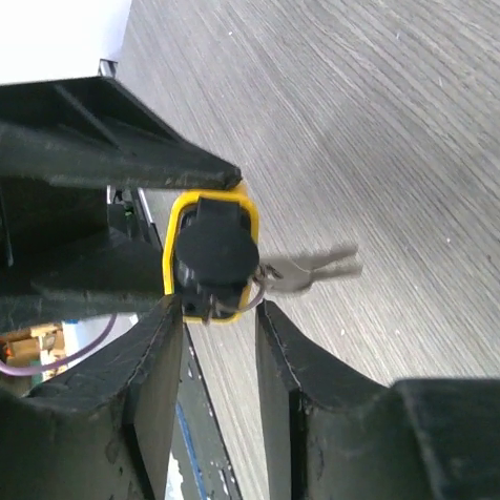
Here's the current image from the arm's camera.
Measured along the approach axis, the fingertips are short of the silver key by 0.006 meters.
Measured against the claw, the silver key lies right.
